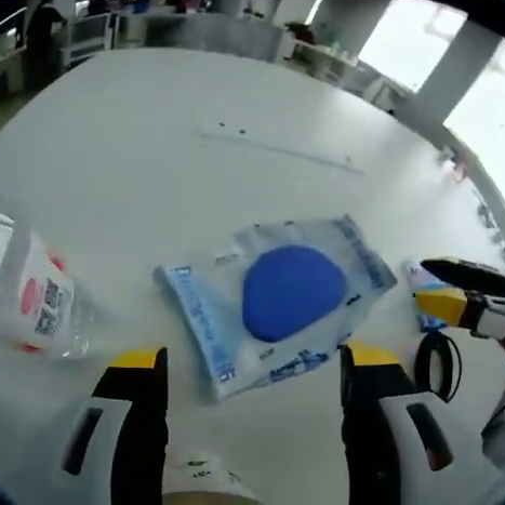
1. how wide the blue disc is? (Unit: cm)
7.1 centimetres
2. camera to the blue disc distance pls
(Unit: cm)
19.3 centimetres
3. What is the Euclidean distance between the blue disc at (295, 286) and the pale blue plastic package at (204, 280)? (Unit: cm)
7.7 centimetres
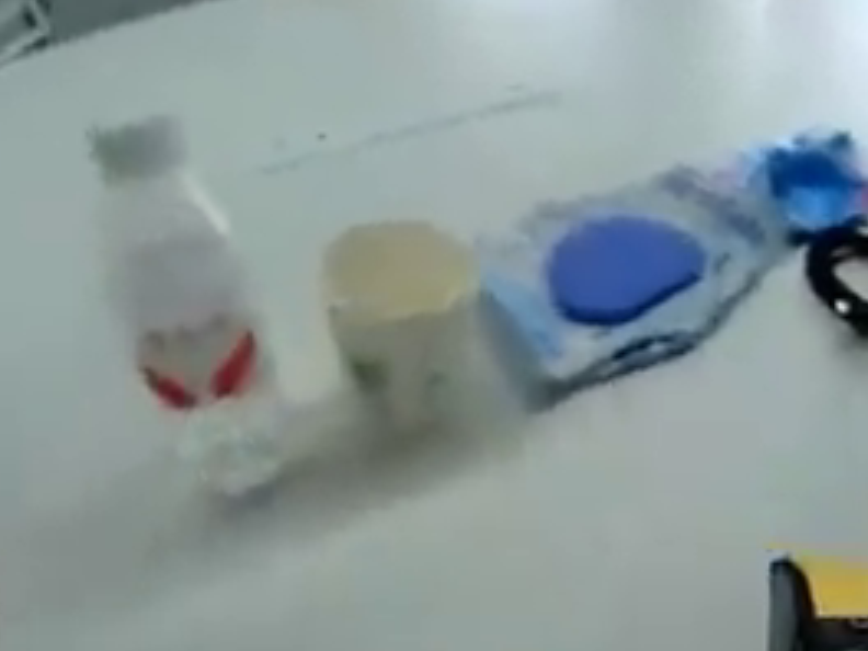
4. how wide the bottle is? (Unit: cm)
4.6 centimetres
5. camera to the bottle distance pls
(Unit: cm)
23.5 centimetres
